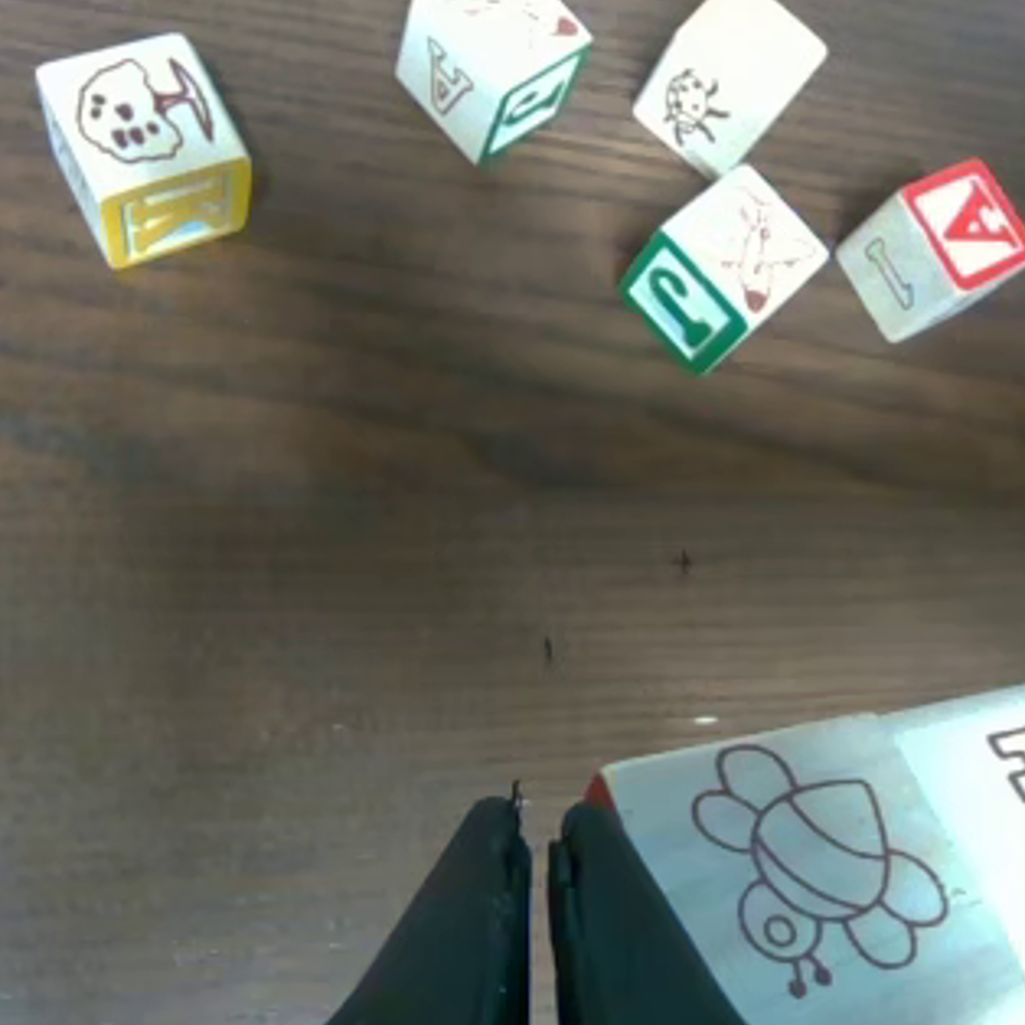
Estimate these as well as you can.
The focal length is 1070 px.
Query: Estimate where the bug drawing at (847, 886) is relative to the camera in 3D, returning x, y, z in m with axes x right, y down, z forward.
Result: (0.026, 0.035, 0.092)
